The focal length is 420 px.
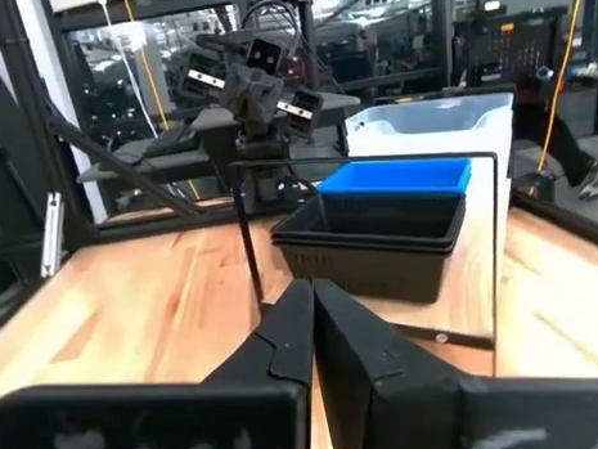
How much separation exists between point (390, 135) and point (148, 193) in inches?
17.03

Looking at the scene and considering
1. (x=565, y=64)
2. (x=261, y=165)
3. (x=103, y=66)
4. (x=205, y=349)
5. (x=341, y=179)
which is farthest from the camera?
(x=103, y=66)

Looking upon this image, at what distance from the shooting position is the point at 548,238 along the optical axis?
53.7 cm

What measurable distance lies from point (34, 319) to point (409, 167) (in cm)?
50.9

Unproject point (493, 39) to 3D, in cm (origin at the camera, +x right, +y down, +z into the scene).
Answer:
(107.9, -103.4, 237.7)

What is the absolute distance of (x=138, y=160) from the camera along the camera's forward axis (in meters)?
1.099

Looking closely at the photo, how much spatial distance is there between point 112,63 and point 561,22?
10.827ft

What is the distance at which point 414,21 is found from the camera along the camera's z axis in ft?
12.650

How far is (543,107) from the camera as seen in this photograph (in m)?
2.789

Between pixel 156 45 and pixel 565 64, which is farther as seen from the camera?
pixel 156 45

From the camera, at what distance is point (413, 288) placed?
337 millimetres

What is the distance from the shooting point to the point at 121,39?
3493 mm

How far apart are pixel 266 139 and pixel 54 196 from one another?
387mm

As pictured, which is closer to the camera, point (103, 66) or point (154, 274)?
point (154, 274)

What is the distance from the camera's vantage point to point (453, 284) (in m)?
0.382

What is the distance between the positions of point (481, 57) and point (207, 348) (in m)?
2.534

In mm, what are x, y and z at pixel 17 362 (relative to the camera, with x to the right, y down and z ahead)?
(-302, 147, 426)

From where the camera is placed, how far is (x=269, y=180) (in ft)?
2.463

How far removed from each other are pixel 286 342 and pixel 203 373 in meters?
0.339

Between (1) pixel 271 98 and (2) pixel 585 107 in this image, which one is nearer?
(1) pixel 271 98

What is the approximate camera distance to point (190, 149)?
1.227 metres

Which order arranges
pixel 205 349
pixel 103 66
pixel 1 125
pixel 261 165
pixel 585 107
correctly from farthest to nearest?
pixel 585 107 > pixel 103 66 > pixel 1 125 > pixel 261 165 > pixel 205 349

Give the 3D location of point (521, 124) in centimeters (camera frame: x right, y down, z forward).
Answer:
(164.0, -74.3, 316.9)
